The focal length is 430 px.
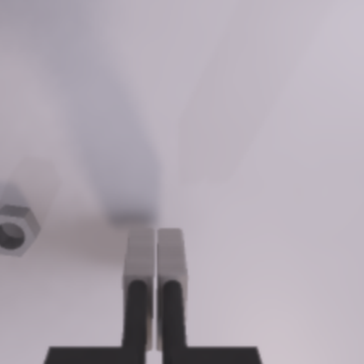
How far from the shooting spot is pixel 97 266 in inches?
5.39

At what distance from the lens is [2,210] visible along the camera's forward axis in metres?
0.12

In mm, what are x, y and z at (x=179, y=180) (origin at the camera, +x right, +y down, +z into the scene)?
(-1, -1, 127)

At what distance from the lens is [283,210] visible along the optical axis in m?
0.13

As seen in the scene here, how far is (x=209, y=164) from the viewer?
4.96 inches

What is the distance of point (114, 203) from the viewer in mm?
129

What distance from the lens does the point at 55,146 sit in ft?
0.40

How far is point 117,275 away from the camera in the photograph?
0.14 meters

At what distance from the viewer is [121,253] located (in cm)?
13.6

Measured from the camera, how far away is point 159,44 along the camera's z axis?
111 millimetres

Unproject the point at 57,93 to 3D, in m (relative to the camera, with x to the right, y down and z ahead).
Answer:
(-0.034, -0.024, 0.115)
